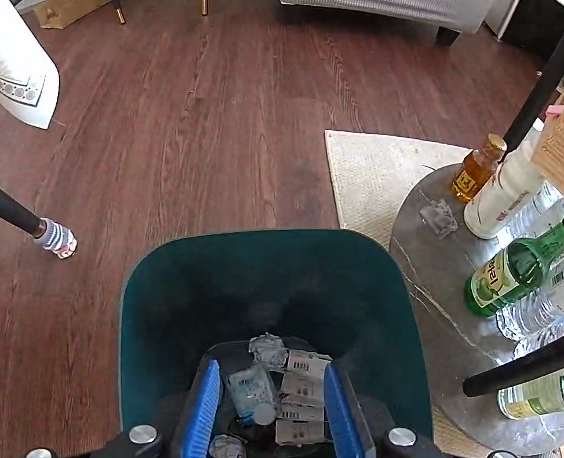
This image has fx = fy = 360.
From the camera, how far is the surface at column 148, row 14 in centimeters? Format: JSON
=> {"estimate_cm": 105.3}
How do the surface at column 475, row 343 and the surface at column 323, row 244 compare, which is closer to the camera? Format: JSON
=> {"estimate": "surface at column 323, row 244"}
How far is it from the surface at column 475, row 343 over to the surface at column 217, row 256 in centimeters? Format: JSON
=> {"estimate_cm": 34.6}
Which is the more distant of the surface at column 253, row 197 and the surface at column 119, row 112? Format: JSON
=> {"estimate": "surface at column 119, row 112"}
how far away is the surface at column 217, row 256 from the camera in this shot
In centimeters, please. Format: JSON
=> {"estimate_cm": 29.9}
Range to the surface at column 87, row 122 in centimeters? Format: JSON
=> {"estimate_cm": 74.0}
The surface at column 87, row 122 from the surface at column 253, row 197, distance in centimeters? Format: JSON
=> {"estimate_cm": 47.1}
